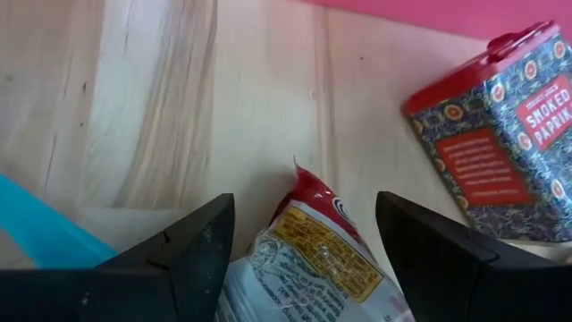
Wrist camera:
Query: I'd like to know the distance between the point at (346, 166) and the red snack packet near (307, 255). Use centimeters. Digits only.
Result: 6.1
Query: How much distance separates the camera from the paprika tin near (500, 134) (centimeters)? Digits only.
Result: 11.4
Query: Guess how far the point at (315, 29) is from the lens. Use centimeters. Digits only.
Result: 14.4
Query: For this image, is the camera closer to the point at (72, 258) or not, when compared with the point at (557, 194)? Answer yes or no.
Result: Yes
Query: Tell me: the red snack packet near (307, 255) or the point at (534, 118), which is nearer the camera?
Result: red snack packet near (307, 255)
Query: what depth is the point at (514, 179) at
Use centimeters. Digits only.
Result: 11.9
Query: How far is the point at (534, 118) to the paprika tin near (500, 134) (centimeters)? Digits only.
Result: 1.8
